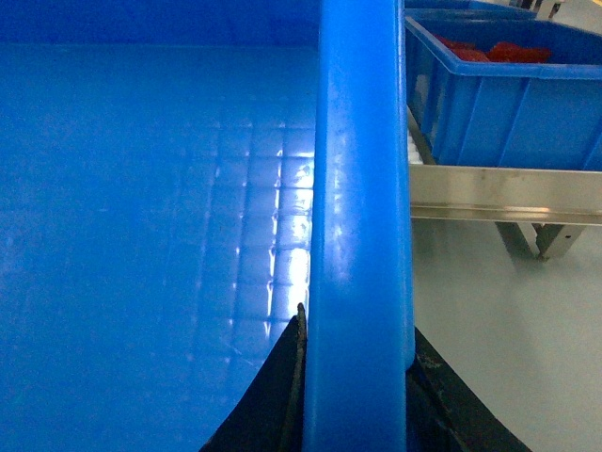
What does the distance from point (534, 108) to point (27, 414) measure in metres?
0.656

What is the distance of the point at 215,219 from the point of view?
237 millimetres

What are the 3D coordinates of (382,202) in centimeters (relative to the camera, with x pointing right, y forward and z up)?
(1.4, 7.1, 0.6)

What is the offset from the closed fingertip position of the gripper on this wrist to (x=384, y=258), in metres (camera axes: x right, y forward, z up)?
(0.005, -0.034, 0.018)

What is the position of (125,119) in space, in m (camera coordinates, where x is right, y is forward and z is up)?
(-0.129, 0.267, 0.081)

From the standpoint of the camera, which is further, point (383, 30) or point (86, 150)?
point (86, 150)

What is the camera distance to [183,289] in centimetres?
22.4

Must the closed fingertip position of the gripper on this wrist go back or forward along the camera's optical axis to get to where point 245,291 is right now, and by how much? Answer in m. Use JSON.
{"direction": "forward", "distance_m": 0.120}

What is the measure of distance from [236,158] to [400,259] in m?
0.203

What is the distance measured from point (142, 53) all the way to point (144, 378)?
236 mm

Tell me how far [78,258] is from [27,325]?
0.151ft

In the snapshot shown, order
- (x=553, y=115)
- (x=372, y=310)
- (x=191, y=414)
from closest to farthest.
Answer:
(x=372, y=310) → (x=191, y=414) → (x=553, y=115)

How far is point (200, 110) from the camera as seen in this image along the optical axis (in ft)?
0.875

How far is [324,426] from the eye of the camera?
61 millimetres

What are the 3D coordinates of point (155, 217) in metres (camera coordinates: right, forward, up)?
(-0.097, 0.241, 0.011)

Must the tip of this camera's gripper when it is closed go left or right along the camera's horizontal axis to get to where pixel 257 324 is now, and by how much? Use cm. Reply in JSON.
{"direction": "left", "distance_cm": 3.8}

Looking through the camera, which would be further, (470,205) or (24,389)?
(470,205)

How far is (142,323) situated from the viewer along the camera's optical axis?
0.219m

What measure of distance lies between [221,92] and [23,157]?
0.468 feet

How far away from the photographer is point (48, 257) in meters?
0.235

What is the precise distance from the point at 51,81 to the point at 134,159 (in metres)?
0.101

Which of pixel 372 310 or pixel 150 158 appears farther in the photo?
pixel 150 158

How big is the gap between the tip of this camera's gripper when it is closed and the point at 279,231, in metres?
0.138

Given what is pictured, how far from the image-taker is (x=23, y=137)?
0.266 metres

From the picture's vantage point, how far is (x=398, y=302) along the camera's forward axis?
65 millimetres

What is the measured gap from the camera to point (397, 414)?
66 mm

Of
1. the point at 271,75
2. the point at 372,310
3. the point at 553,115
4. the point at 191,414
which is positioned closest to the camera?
the point at 372,310
